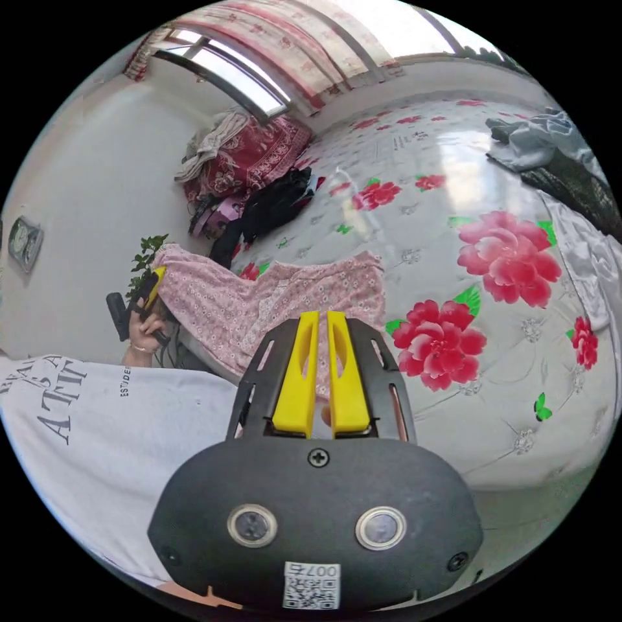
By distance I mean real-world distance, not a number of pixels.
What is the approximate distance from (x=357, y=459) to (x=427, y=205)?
20.28 inches

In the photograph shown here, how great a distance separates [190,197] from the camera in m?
1.134

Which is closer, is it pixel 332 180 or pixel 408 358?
pixel 408 358

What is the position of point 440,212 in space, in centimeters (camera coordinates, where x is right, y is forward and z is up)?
(30.0, 31.5, 23.6)

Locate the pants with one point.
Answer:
(278, 304)

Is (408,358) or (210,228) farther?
(210,228)

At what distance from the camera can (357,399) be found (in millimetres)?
66

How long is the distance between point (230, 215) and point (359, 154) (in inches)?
35.03

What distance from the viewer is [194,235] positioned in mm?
1233

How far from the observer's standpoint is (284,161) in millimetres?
1153

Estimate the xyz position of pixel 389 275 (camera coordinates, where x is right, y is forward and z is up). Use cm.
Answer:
(16.2, 34.4, 8.1)

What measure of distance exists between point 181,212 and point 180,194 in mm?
178

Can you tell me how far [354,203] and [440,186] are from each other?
269 millimetres

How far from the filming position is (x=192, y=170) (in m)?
0.945

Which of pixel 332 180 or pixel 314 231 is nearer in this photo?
pixel 314 231

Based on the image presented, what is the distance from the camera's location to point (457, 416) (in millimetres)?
181

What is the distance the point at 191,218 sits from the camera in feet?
3.955

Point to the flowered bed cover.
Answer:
[505,363]

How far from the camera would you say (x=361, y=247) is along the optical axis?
0.421 m
